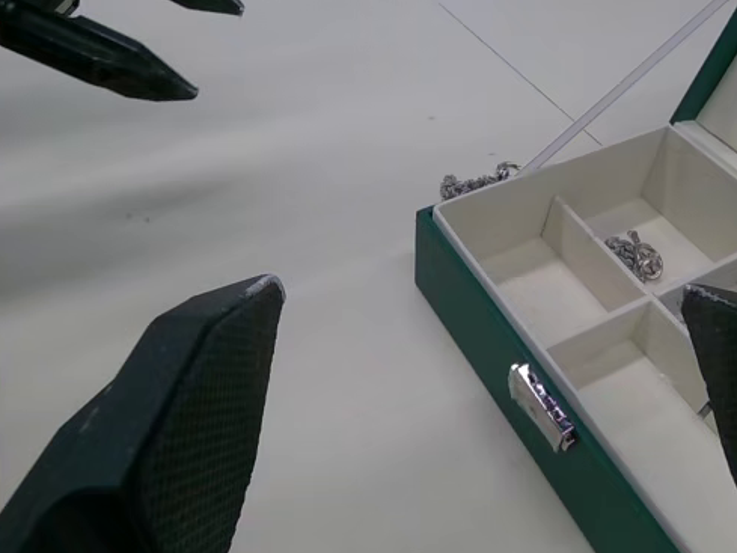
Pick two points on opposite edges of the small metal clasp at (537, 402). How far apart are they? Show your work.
True span ≈ 3.6 cm
Edges: (511, 370), (572, 445)
Span in pixels = √((572 - 511)² + (445 - 370)²) = 97 px
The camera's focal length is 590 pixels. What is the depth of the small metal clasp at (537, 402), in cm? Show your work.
Distance = focal length × true span / span in pixels = 590 × 3.6 / 97 = 21.9 cm
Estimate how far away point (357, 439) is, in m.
0.27
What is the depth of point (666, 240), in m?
0.36
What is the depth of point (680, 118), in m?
0.34
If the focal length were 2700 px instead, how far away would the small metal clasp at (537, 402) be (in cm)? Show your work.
Distance = focal length × true span / span in pixels = 2700 × 3.6 / 97 = 100.2 cm
